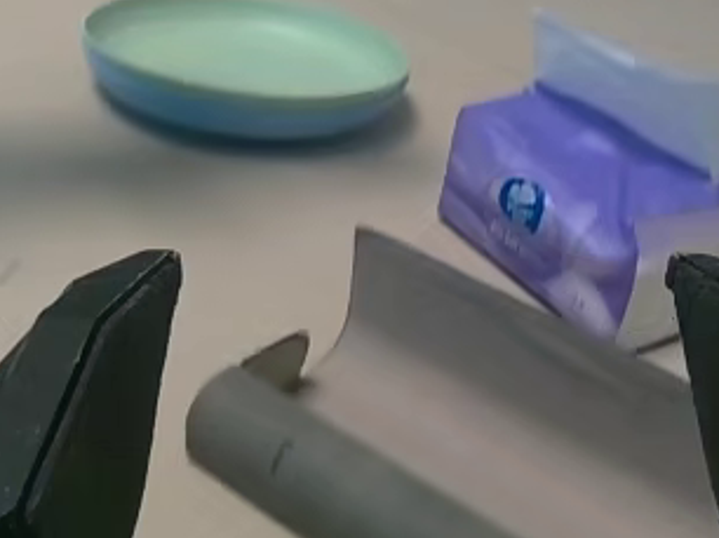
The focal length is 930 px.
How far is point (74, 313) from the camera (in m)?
0.101
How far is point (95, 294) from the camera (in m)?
0.105
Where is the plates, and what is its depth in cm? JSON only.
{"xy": [247, 66], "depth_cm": 54.9}
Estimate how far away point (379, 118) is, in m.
0.541
